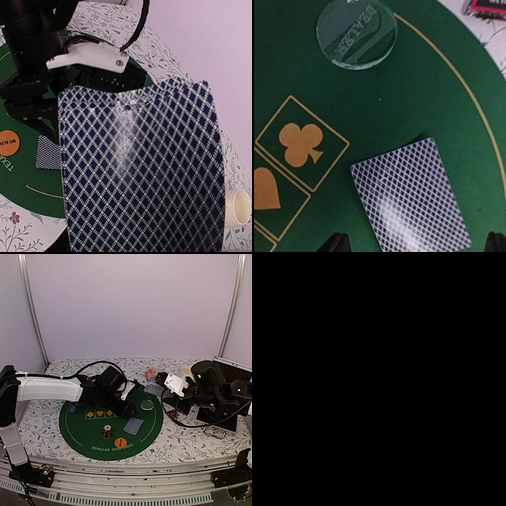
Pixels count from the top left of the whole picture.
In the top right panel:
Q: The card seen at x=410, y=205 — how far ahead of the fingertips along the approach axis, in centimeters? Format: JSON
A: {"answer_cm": 6.8}
